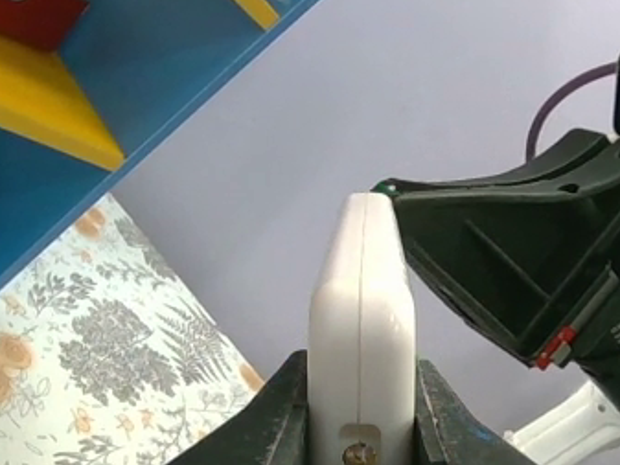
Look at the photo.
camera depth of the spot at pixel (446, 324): 821 millimeters
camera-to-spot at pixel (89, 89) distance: 499 millimeters
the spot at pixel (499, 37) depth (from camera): 788 millimeters
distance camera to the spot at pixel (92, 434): 497 millimeters
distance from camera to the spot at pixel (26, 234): 499 millimeters
